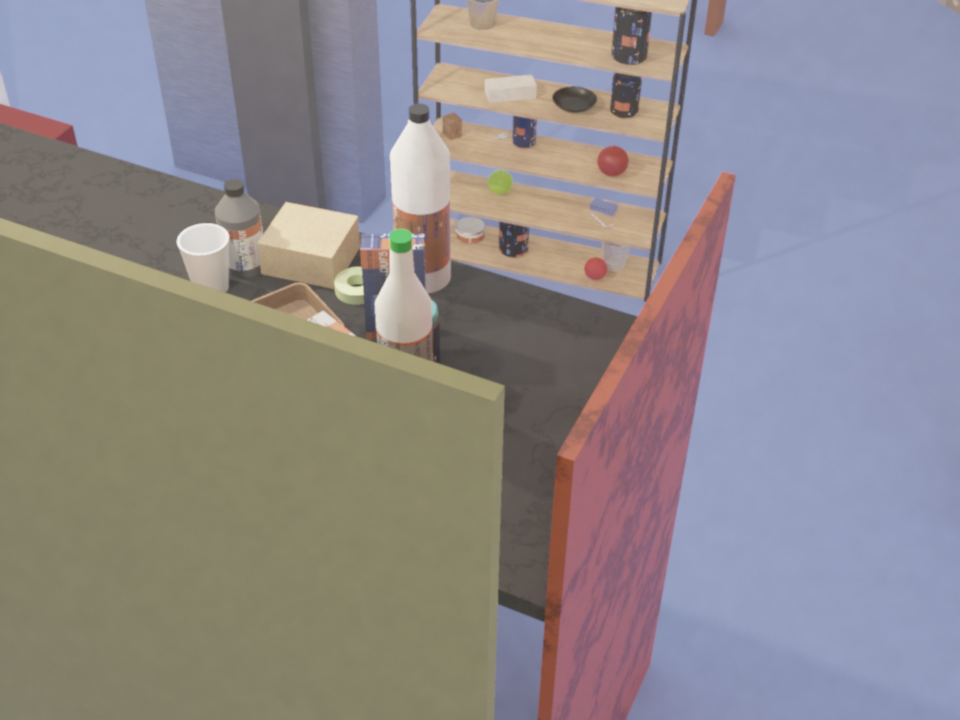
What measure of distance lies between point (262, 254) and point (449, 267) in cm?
29.7

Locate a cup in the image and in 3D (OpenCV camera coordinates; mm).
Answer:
(206, 255), at (-416, -159, 1945)

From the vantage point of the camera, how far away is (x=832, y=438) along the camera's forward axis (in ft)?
9.990

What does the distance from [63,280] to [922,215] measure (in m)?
3.031

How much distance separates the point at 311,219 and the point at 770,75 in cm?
263.0

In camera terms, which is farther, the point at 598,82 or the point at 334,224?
the point at 598,82

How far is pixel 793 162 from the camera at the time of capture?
153.29 inches

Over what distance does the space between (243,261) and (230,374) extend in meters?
0.889

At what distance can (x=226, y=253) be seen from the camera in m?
1.977

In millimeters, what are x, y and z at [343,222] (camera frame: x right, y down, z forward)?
(-220, -221, 2059)

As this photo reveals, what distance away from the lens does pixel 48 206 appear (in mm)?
2190

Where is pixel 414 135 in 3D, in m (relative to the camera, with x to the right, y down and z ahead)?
(-0.095, -0.326, 1.859)

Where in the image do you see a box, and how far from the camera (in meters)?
[309, 245], 2.014 meters

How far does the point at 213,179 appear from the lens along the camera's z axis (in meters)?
3.799

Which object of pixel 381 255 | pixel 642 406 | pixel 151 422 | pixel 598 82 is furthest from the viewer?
pixel 598 82

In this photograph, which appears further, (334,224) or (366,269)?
(334,224)

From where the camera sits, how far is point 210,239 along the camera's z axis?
2.012 m

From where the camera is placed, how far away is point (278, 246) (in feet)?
6.599

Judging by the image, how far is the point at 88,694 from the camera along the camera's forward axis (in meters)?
1.800
